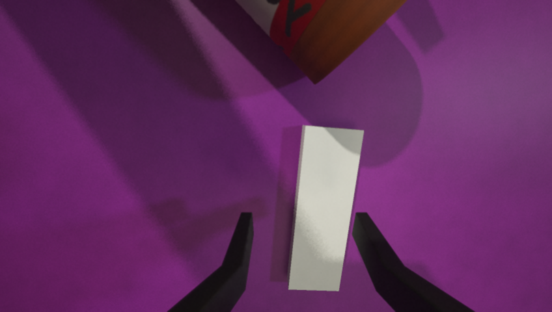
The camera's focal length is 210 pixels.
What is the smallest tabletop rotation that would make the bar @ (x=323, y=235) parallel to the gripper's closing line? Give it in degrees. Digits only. 85
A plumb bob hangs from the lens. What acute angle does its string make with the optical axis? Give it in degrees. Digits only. 11
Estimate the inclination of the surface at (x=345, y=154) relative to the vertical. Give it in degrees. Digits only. 90
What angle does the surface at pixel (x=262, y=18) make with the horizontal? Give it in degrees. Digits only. 83
